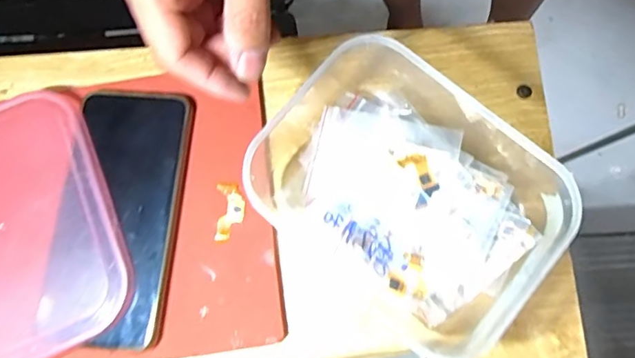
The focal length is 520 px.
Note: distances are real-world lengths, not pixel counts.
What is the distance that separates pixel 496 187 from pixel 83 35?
2.026 feet

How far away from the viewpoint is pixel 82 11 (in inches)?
28.68

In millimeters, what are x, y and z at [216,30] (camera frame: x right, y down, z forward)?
(-58, -86, 298)

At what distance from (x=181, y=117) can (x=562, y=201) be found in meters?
0.254

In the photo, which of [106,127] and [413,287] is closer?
[413,287]

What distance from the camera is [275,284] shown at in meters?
0.348

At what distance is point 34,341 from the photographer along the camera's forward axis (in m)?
0.332

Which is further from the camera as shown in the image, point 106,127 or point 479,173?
point 106,127

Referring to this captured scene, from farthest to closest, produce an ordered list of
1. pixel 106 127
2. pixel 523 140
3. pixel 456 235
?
pixel 106 127
pixel 456 235
pixel 523 140

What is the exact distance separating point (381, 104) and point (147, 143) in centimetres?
16.3

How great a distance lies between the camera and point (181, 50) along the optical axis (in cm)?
26.5

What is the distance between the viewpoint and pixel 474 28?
377 millimetres

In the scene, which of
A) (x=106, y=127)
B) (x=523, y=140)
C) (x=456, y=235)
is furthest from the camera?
(x=106, y=127)

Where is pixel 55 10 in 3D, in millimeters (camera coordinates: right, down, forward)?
(-357, -232, 718)

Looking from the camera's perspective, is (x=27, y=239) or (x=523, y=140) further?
(x=27, y=239)

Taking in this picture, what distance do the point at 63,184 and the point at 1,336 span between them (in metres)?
0.095

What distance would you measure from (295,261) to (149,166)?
118 millimetres

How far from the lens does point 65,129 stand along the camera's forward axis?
0.363 meters

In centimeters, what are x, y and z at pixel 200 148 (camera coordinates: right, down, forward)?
(-8.1, -2.2, 36.8)

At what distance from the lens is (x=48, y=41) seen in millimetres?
701

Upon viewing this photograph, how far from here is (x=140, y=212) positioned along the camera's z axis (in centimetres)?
35.2

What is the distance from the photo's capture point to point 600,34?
111.3cm

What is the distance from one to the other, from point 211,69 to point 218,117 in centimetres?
9.6
